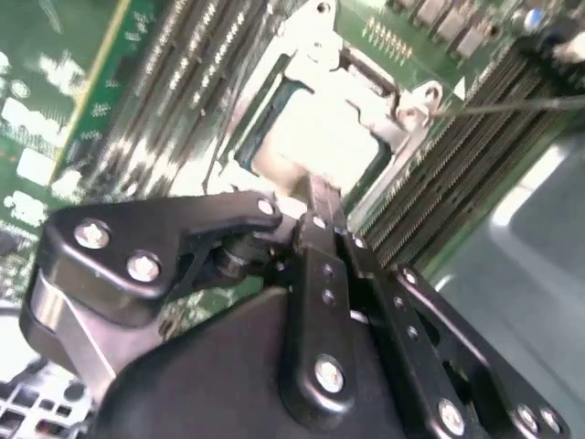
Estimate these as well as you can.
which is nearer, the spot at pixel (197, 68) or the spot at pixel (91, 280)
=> The spot at pixel (91, 280).
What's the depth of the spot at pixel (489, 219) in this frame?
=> 17.8 cm.
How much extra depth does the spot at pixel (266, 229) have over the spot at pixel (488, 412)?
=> 2.4 cm.
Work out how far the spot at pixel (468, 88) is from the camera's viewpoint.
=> 15.2 cm.
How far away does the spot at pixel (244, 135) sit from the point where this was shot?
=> 15.1 cm.
